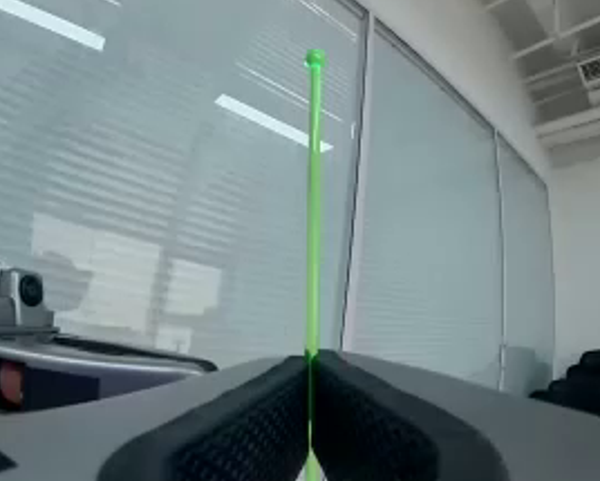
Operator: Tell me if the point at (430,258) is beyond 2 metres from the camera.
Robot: no
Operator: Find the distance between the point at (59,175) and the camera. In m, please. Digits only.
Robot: 0.58
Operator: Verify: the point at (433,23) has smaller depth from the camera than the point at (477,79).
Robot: yes
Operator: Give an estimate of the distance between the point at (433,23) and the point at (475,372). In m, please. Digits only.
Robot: 1.76
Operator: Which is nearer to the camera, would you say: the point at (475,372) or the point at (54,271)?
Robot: point at (54,271)
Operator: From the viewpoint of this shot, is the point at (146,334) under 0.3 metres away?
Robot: no
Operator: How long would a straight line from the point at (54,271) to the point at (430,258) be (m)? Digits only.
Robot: 1.16
